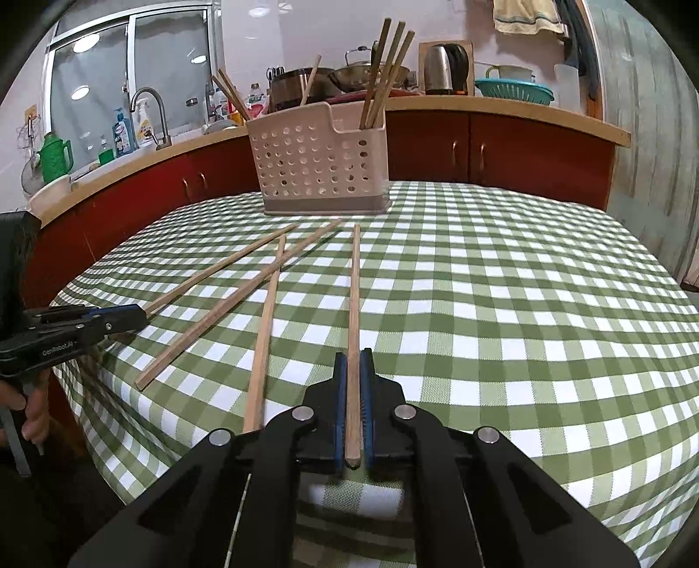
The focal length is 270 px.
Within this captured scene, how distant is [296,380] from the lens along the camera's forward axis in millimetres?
132

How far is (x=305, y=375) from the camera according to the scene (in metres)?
0.13

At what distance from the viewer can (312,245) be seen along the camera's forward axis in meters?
0.26

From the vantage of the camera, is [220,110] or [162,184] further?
[220,110]

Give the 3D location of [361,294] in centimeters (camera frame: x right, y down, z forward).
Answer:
(0.7, -0.1, 18.6)

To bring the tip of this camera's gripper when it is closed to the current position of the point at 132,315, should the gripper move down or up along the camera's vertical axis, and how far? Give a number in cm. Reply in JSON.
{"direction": "up", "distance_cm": 1.9}

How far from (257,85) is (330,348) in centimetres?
149.1

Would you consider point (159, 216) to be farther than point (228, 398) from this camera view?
Yes

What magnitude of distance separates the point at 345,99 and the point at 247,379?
0.96m

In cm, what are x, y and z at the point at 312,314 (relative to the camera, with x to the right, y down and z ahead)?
(-2.5, 1.3, 17.3)

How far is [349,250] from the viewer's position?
0.809 feet

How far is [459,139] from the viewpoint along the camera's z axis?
1.792 feet

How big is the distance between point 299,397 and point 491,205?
1.153 ft

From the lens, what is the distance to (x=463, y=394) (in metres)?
0.11

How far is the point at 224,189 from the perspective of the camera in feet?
2.65

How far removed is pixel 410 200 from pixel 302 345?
28.4 cm

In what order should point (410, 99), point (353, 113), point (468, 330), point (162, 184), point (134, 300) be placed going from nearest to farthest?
point (468, 330), point (134, 300), point (353, 113), point (410, 99), point (162, 184)

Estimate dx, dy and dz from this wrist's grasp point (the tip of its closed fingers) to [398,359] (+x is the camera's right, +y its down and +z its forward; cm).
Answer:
(2.3, -0.3, 0.7)

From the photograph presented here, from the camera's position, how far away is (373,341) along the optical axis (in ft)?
0.49

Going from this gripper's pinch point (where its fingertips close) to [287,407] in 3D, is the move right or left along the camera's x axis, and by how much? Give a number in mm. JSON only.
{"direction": "left", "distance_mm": 31}

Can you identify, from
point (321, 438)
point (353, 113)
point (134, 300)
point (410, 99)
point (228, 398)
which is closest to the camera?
point (321, 438)

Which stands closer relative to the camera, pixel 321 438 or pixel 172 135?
pixel 321 438

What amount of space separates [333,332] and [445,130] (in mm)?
639

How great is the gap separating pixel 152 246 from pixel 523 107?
795 mm

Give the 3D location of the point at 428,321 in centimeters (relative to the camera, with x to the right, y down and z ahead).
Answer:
(4.6, 1.6, 15.5)

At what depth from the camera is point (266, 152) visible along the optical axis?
0.31 meters

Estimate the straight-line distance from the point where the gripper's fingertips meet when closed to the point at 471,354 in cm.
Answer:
6.4
